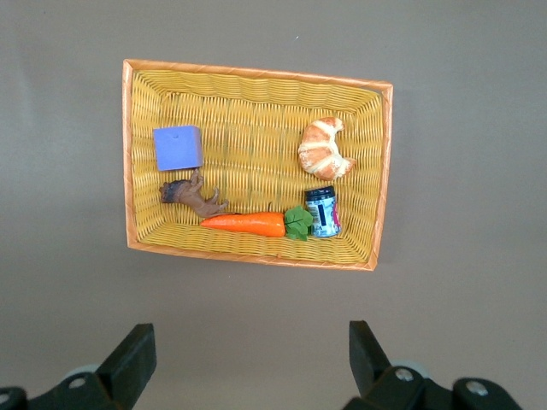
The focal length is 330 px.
Determine whether the yellow basket is narrower than 60cm. True or false? -> true
What's the minimum gripper opening that fits around the purple block (centimetres)? No need to be exact. -> 7
Kindly provide the distance between the purple block at (177, 143) and the yellow basket at (251, 114). Measure in centimetres. No need to be exact. -> 13
